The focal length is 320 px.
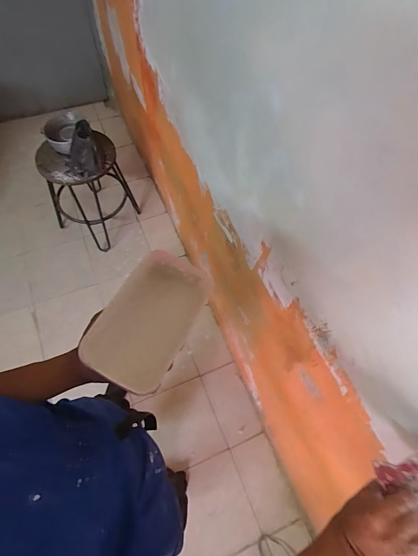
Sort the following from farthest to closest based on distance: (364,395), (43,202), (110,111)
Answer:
(110,111) > (43,202) > (364,395)

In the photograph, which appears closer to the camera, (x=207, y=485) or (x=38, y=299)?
(x=207, y=485)

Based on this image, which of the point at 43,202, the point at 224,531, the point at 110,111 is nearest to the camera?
the point at 224,531

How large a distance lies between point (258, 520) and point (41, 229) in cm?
161.3

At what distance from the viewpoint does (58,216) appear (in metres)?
1.673

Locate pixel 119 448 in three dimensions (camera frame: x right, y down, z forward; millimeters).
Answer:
(-125, 237, 446)

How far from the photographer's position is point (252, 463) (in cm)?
123.5

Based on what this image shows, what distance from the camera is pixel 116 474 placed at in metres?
0.414

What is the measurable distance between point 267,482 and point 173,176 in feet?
4.273

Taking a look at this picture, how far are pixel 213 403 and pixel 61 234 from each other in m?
1.124

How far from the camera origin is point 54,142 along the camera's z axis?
1.246 meters

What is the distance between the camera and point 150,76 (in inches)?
43.58

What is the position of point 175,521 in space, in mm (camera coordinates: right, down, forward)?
(-52, 375, 493)

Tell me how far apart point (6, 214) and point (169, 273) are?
158.4 centimetres

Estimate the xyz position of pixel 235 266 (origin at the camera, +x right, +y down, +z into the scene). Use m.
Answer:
(0.076, -0.034, 0.932)

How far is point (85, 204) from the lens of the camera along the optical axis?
5.488ft

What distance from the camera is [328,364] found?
609 mm

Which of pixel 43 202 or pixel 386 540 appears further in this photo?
pixel 43 202

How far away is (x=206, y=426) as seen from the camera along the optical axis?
1.280 metres

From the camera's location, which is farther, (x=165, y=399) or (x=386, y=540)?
(x=165, y=399)

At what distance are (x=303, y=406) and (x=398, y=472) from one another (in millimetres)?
452

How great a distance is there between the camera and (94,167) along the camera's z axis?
1.221 meters

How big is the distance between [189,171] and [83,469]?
44.89 inches
